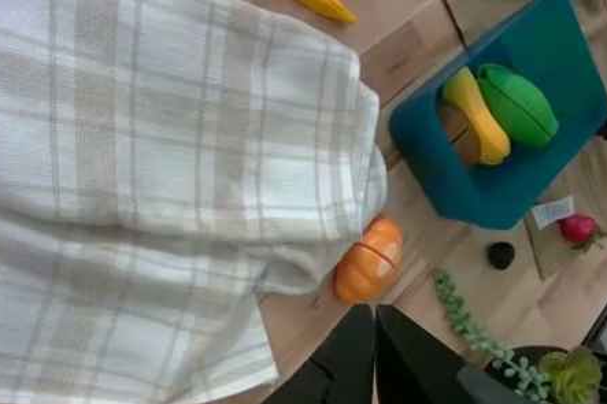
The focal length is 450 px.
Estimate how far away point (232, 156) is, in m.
0.28
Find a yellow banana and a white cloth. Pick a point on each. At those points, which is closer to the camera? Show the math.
Yellow banana: pixel (463, 96), depth: about 36.6 cm
White cloth: pixel (143, 170), depth: about 25.4 cm
Comparison: 25.4 < 36.6
Closer: white cloth
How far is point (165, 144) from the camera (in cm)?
26.1
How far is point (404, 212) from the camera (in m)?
0.38
